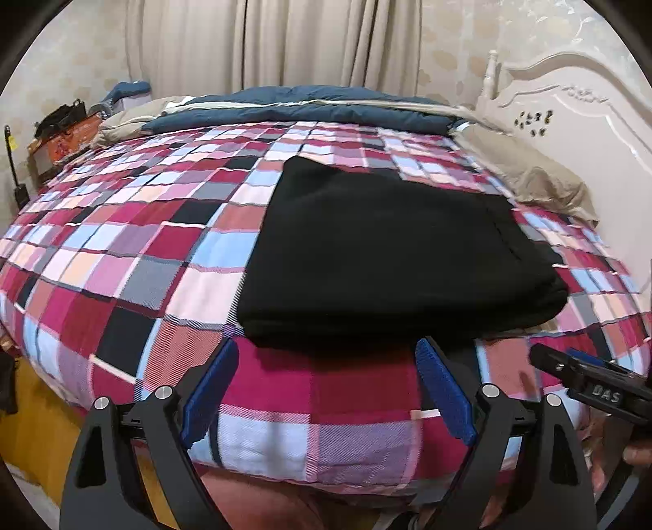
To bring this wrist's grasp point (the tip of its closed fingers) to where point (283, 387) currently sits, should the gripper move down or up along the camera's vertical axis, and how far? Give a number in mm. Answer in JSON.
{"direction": "down", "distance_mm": 40}

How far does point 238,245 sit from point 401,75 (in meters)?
1.617

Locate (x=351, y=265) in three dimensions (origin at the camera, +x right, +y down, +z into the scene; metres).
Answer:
(0.018, -0.005, 0.173)

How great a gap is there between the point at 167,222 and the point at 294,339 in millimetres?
231

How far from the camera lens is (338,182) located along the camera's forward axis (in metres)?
0.253

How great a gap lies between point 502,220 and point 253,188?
1.072ft

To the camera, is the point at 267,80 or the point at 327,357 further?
the point at 267,80

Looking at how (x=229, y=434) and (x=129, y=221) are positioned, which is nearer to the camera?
(x=229, y=434)

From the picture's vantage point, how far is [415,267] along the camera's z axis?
173 millimetres

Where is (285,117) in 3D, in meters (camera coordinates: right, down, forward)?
(-0.136, -0.526, 0.719)

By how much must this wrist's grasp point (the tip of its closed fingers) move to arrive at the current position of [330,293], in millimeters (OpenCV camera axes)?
(3, -22, 26)

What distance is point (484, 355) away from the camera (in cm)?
16.6

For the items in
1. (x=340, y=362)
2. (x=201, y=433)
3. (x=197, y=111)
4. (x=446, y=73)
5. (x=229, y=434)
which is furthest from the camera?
(x=446, y=73)

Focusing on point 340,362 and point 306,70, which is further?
point 306,70

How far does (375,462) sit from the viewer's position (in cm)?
12.3

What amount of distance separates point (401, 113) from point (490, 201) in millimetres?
711

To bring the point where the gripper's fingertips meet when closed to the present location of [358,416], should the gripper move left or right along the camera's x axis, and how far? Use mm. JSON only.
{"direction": "right", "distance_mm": 21}

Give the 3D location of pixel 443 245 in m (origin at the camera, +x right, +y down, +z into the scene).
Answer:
(0.098, -0.023, 0.191)

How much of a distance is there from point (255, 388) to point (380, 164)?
1.488ft

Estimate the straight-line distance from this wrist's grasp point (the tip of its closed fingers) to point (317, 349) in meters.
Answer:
0.044

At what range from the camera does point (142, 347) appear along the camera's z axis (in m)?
0.152

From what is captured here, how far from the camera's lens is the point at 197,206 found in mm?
291

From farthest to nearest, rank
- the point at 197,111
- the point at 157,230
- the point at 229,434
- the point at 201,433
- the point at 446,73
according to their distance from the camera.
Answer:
the point at 446,73 → the point at 197,111 → the point at 157,230 → the point at 229,434 → the point at 201,433

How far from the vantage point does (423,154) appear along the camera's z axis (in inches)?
22.58

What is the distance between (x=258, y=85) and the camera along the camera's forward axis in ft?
3.997

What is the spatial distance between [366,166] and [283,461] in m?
0.463

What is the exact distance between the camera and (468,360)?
164 millimetres
